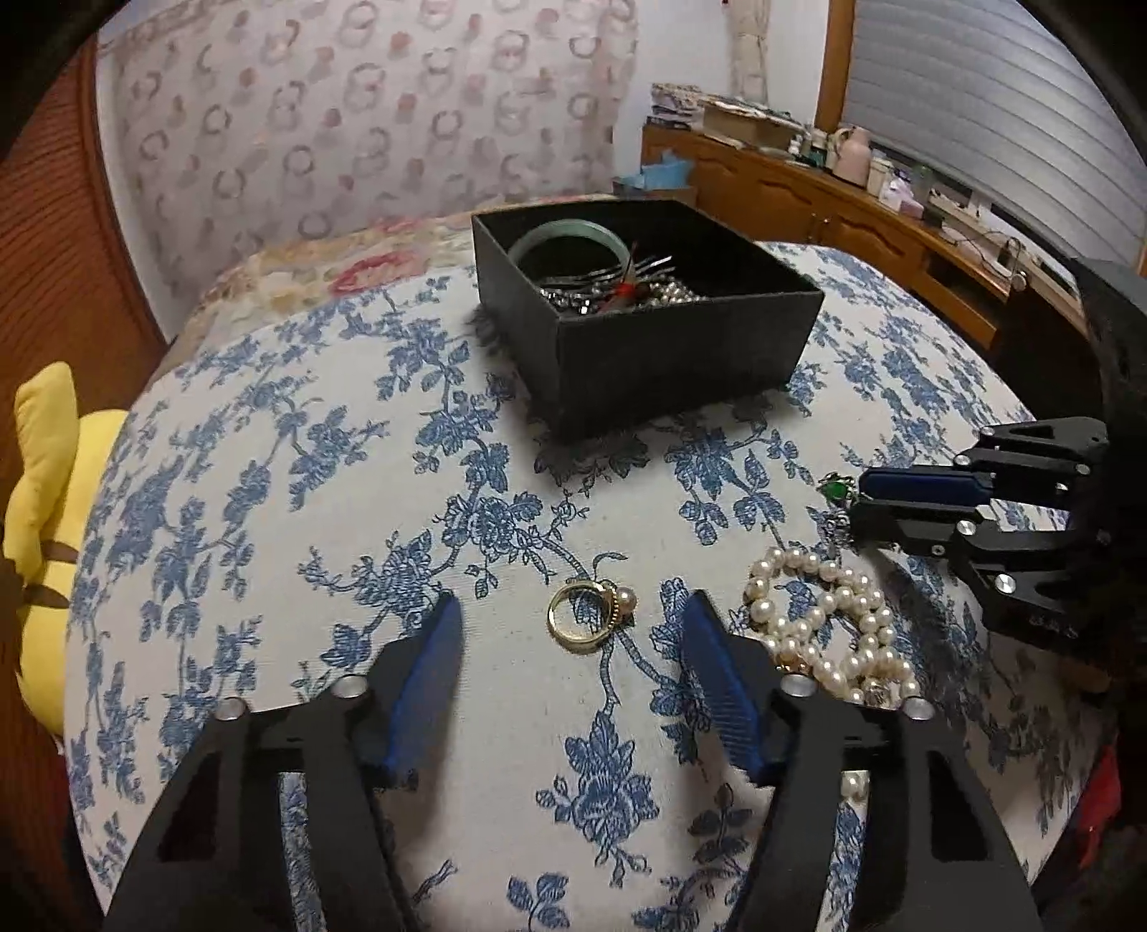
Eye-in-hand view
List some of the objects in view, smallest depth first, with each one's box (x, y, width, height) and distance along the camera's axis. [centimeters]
- white pearl necklace: [743, 546, 177, 256]; 11.0 cm
- gold pearl ring: [547, 579, 90, 73]; 12.8 cm
- black box: [472, 201, 352, 240]; 14.9 cm
- wooden cabinet: [817, 203, 107, 85]; 99.1 cm
- wooden cabinet: [742, 167, 89, 75]; 123.3 cm
- wooden cabinet: [679, 151, 78, 86]; 143.0 cm
- cardboard box: [613, 179, 85, 28]; 154.0 cm

